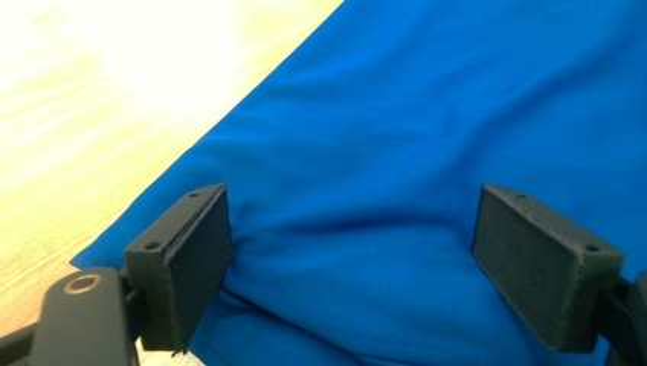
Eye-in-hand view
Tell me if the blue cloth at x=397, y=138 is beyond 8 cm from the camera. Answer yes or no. Yes.
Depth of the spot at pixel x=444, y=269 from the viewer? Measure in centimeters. 9.1 cm.
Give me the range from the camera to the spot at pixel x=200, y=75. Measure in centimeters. 15.4 cm.
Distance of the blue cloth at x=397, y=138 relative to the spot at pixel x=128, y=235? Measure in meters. 0.091 m.
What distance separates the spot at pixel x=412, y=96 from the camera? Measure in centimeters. 13.4 cm.
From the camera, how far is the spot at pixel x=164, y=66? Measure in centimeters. 15.8 cm.
